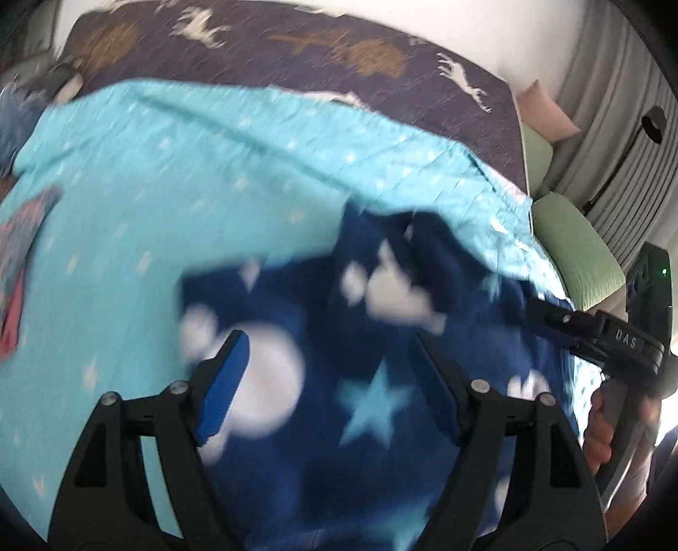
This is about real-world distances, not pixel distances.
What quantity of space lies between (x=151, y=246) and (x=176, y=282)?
0.06 metres

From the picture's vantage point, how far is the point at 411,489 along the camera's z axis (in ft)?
0.38

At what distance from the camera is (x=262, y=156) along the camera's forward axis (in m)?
0.44

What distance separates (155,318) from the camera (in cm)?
16.6

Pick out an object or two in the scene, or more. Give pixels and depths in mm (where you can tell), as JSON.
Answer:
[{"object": "fleece garment", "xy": [365, 407]}, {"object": "quilt", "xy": [178, 204], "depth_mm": 271}]

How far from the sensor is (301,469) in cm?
11.5

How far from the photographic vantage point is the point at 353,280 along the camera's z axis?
199 mm

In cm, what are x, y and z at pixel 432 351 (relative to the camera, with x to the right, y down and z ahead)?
(3.9, 3.1, 9.3)

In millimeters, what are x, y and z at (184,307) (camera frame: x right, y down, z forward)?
(-94, 24, 152)

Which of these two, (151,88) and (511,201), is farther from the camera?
(511,201)

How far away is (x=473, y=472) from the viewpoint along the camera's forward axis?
4.1 centimetres

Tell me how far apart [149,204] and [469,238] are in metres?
0.48

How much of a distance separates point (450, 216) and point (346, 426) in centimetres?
57.4

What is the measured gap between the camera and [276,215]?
0.975ft

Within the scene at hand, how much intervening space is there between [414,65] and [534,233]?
2.630 feet

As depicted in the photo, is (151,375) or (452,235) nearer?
(151,375)

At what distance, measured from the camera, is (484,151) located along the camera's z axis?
2.308 ft

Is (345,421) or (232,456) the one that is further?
(345,421)
